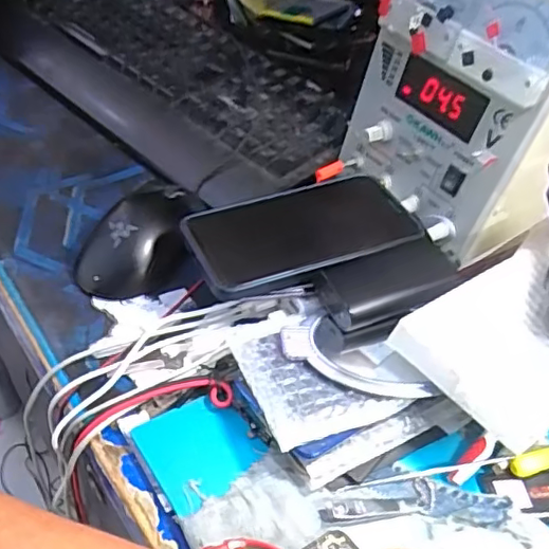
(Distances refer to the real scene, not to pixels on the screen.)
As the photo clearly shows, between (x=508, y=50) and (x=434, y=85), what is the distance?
0.056 meters

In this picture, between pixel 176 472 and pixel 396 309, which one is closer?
pixel 176 472

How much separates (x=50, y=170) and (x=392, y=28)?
0.302m

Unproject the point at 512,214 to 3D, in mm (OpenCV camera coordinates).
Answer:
(172, -40, 486)

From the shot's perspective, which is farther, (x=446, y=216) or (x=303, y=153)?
(x=303, y=153)

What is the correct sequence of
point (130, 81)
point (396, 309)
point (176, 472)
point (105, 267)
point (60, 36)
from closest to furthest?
point (176, 472) < point (396, 309) < point (105, 267) < point (130, 81) < point (60, 36)

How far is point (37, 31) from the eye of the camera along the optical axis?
70.8cm

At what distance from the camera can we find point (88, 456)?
0.386 m

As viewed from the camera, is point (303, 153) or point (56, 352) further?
point (303, 153)

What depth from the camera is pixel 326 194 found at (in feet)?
1.570

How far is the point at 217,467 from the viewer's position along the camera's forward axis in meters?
0.344

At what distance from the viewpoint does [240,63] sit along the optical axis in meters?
0.652

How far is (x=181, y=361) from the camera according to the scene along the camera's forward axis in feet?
1.319

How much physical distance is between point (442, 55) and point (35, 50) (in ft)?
1.508

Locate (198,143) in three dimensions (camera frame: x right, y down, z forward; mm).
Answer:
(-72, -114, 558)

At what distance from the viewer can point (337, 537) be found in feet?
1.057

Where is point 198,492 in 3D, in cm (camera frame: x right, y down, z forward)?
(-4.4, 12.8, 33.1)

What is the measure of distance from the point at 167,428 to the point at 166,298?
0.115 metres

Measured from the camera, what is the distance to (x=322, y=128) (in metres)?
0.577

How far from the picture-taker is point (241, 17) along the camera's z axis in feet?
2.355

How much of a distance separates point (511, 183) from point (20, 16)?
0.579m

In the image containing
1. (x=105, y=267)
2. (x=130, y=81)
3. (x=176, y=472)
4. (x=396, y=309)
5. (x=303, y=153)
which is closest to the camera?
(x=176, y=472)
